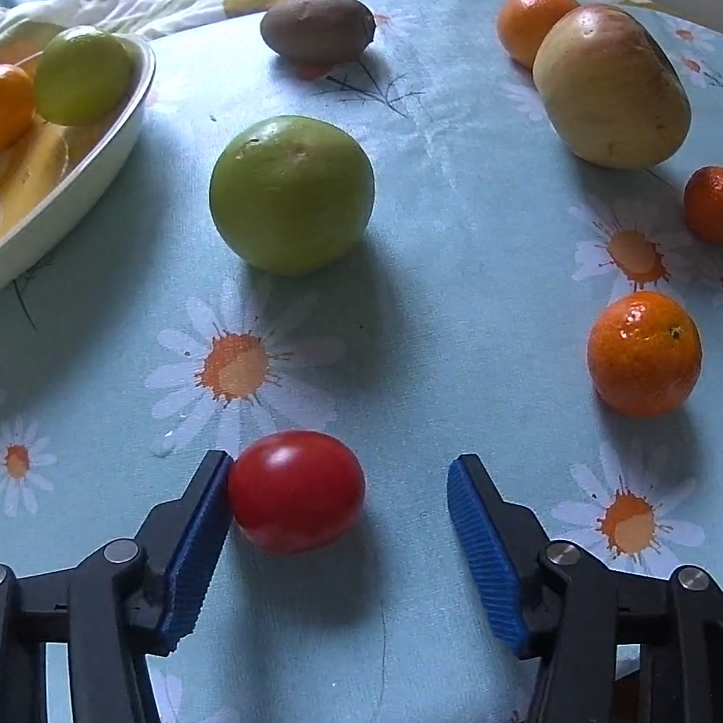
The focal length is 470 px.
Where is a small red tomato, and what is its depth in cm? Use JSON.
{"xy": [298, 483], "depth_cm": 10.1}
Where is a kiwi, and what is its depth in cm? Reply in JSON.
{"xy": [328, 27], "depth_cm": 19.6}
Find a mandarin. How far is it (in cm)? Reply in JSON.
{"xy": [644, 342], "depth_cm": 10.6}
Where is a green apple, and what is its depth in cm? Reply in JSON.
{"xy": [294, 184], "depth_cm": 12.1}
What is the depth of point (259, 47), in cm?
23.8
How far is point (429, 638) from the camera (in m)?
0.10
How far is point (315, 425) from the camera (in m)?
0.13
